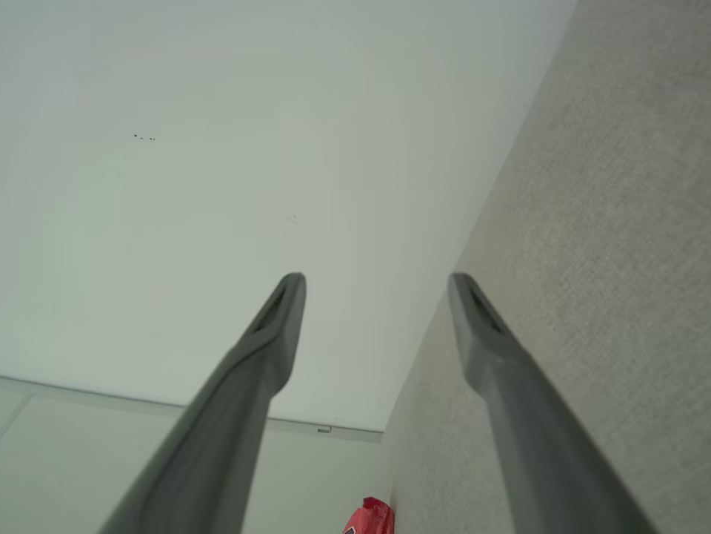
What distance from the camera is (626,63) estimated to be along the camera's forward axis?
20.8cm

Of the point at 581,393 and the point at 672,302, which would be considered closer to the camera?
the point at 672,302

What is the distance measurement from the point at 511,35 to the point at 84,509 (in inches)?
46.03

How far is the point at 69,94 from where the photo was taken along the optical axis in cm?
55.1

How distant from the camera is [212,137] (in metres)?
0.581

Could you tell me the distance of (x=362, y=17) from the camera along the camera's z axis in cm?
46.3

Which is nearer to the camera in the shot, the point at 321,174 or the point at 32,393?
the point at 321,174

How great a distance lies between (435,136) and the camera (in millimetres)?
542

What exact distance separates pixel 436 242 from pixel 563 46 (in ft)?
1.259

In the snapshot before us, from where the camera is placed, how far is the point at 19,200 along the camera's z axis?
0.669 meters

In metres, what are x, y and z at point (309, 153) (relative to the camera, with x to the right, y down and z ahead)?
(-0.074, -0.181, 0.581)

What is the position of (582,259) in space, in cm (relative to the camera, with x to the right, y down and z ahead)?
(13.8, -0.4, 21.3)

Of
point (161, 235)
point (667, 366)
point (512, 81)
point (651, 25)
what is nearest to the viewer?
point (667, 366)

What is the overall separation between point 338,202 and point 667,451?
544 mm

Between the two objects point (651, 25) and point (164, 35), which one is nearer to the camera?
point (651, 25)

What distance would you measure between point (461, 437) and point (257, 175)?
494mm

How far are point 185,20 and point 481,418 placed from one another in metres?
0.599

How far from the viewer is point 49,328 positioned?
2.923 ft

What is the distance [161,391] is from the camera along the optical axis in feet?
3.364

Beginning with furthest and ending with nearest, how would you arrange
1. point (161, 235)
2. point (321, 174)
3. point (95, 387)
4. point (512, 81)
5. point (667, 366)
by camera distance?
point (95, 387) > point (161, 235) > point (321, 174) > point (512, 81) > point (667, 366)

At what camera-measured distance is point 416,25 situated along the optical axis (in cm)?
46.1

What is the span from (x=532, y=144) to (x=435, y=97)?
234 millimetres

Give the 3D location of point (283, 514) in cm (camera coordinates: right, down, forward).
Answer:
(-17.2, 58.9, 86.5)
